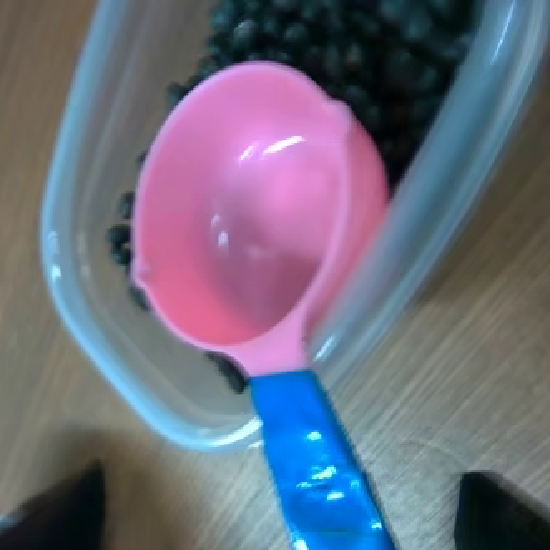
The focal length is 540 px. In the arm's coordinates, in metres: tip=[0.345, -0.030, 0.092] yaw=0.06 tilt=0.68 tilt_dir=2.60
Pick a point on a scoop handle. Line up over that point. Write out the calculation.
Scoop handle: at (344, 547)
Spot straight below the gripper: (341, 461)
Offset right in the picture ≈ 0.002 m
Offset up in the picture ≈ -0.016 m
Picture right, in the arm's axes = (cos(yaw), sin(yaw)) = (cos(0.06), sin(0.06)) = (0.998, 0.060)
Picture up, in the arm's axes = (-sin(yaw), cos(yaw)) = (-0.060, 0.998)
Move = offset right * picture right + offset up * picture up = 0.002 * (0.998, 0.060) + (-0.016) * (-0.060, 0.998) = (0.003, -0.016) m
Goal = tip + move = (0.345, -0.030) + (0.003, -0.016) = (0.348, -0.046) m
Length of the move = sqrt(0.003^2 + (-0.016)^2) = 0.016 m
Lined up to begin with (within 0.02 m)? 0.016 < 0.02, so yes
